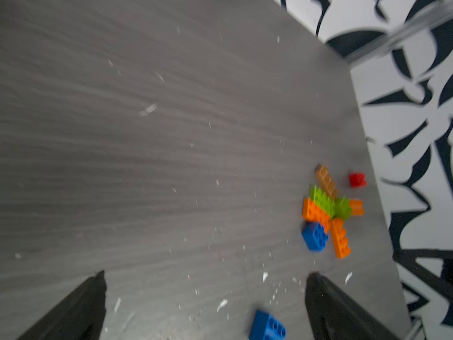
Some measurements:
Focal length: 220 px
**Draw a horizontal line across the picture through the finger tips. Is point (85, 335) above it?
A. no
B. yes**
A. no

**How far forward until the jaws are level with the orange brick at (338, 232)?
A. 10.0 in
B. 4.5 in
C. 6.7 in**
A. 10.0 in

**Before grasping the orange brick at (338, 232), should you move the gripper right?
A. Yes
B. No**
A. Yes

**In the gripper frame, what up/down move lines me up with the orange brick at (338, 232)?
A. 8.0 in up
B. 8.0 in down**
B. 8.0 in down

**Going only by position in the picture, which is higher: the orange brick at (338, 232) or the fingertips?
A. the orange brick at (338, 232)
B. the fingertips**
A. the orange brick at (338, 232)

